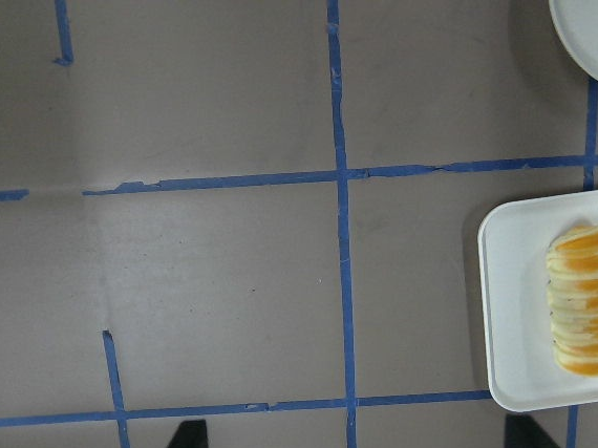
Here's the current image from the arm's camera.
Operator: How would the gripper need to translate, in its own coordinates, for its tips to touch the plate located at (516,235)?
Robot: 18.1cm to the right, 3.8cm up and 32.1cm forward to reach the plate located at (516,235).
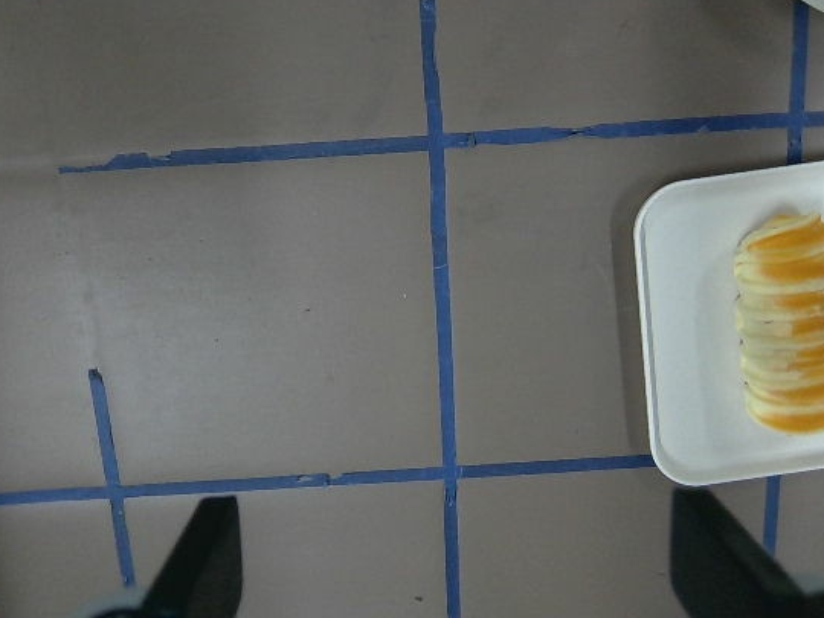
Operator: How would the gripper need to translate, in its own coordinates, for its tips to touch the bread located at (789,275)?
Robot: 23.2cm to the right, 1.1cm up and 28.7cm forward to reach the bread located at (789,275).
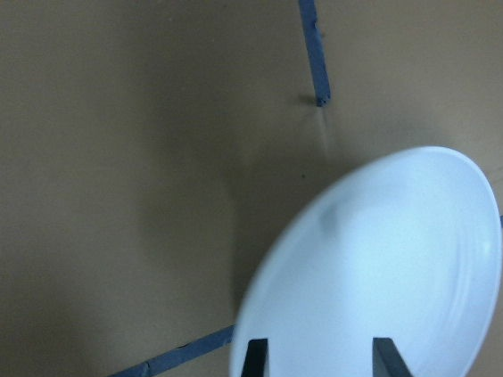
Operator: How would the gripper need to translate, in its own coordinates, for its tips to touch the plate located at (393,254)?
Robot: 5.6cm to the right, 1.9cm up and 11.6cm forward to reach the plate located at (393,254).
